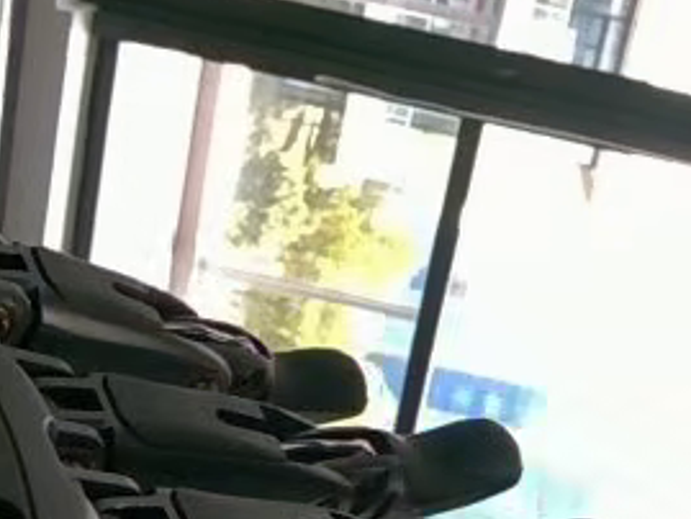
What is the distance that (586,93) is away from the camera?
7.126 feet

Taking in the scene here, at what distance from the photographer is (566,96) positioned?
7.144ft

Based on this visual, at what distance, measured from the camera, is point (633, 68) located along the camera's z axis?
2.186 m

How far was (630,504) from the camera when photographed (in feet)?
8.115

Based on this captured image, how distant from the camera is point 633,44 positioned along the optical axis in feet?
7.127

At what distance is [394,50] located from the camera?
7.246ft

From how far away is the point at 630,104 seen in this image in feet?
7.088
